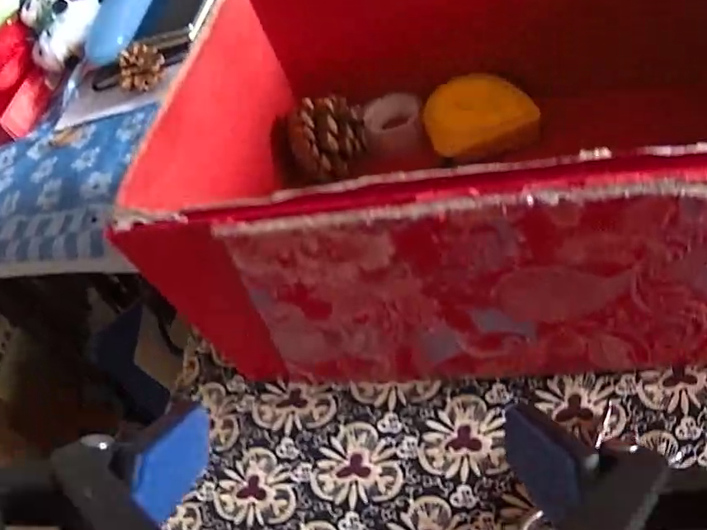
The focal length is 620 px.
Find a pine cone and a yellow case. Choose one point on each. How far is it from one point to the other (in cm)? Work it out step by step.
Pine cone: at (326, 136), depth ≈ 33.4 cm
Yellow case: at (478, 115), depth ≈ 33.2 cm
Offset across the image ≈ 8.6 cm
Depth offset = 33.4 - 33.2 = 0.2 cm
Distance = √(offset across the image² + depth offset²) = √(8.6² + 0.2²) = 8.6 cm
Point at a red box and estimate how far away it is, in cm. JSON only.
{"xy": [516, 285], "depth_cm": 20.4}
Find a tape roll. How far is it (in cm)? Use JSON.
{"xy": [396, 124], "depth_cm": 37.3}
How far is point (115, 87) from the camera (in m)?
0.572
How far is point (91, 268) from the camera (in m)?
0.449
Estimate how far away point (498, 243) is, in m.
0.186
